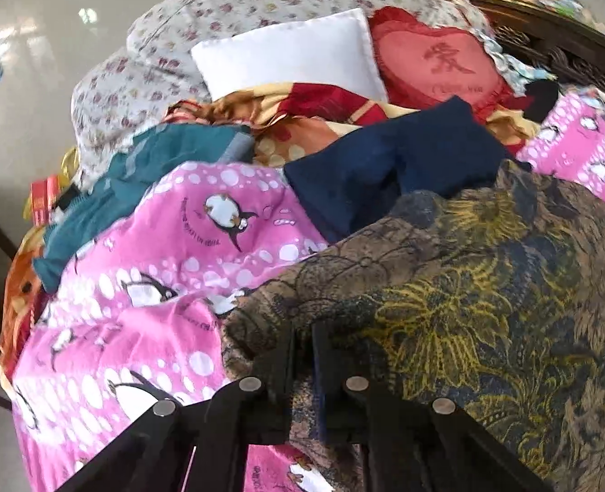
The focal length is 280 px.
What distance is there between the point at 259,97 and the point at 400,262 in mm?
429

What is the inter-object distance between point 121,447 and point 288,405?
4.9 centimetres

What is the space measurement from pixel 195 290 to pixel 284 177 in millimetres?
170

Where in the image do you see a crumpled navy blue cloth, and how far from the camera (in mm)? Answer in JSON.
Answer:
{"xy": [395, 168], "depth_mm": 250}

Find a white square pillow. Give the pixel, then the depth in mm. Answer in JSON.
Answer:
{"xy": [291, 55], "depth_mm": 481}

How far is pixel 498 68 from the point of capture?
47.1cm

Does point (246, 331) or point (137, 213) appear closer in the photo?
point (246, 331)

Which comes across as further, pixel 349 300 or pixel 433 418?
pixel 349 300

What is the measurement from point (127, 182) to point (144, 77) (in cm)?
33.8

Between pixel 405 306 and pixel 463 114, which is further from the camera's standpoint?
pixel 463 114

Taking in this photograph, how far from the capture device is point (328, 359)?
0.087 metres

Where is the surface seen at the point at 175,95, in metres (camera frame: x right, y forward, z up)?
(-0.297, 0.536, 0.356)

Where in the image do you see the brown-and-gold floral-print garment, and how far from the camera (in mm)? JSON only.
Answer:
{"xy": [477, 314], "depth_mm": 132}

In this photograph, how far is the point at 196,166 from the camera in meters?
0.278

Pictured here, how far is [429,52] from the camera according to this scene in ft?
1.705

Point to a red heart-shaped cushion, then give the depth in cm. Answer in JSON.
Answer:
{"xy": [441, 64], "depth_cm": 51.3}

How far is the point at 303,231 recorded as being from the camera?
28.1cm

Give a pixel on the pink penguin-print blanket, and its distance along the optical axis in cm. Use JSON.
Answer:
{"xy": [132, 350], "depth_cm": 14.9}

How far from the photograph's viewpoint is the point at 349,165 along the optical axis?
0.850ft

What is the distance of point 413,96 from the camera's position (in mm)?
565

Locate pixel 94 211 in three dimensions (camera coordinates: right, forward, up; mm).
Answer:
(-331, 351, 58)

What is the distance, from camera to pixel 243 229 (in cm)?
26.4
